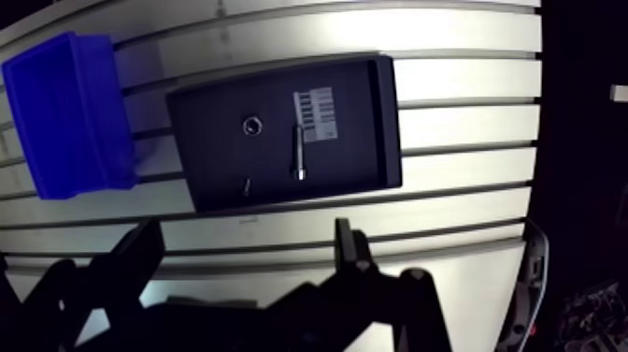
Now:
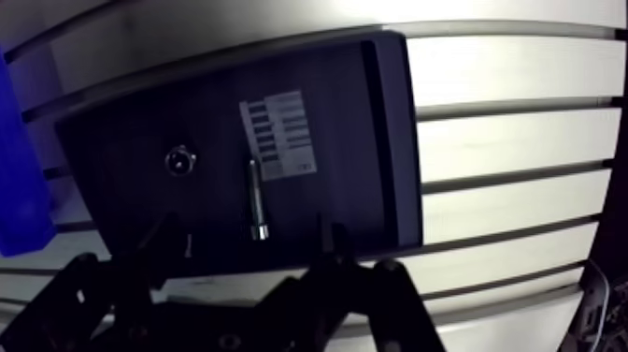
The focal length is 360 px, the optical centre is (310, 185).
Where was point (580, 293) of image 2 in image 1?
[524, 243]
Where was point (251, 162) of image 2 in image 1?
[298, 129]
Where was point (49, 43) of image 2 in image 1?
[157, 42]
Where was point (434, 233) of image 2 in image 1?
[409, 183]
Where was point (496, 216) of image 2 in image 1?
[453, 175]
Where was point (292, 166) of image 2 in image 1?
[323, 133]
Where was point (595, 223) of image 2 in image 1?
[529, 188]
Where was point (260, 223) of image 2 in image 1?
[300, 168]
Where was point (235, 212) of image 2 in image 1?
[283, 163]
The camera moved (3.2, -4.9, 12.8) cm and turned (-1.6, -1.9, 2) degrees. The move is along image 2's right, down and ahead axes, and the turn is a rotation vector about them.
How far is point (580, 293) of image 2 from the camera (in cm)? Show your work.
In image 1: (524, 243)
Lens distortion: too large to triangulate
Depth ≈ 25.4 cm
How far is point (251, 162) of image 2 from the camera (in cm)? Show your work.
In image 1: (298, 129)
Lens distortion: small
Without the rotation = (298, 129) rotated by (1.6, 1.9, -2) degrees = (308, 119)
Parallax in x = 308 − 251 = 57 px
Pixels from centre = 308 − 310 = -2 px
Depth = (focal length × move right − pixels from centre × move ahead) / parallax = (360 × 3.2 − (-2) × 12.8) / 57 = (1152 − (-25.6)) / 57 = 1177.6 / 57 = 20.7 cm
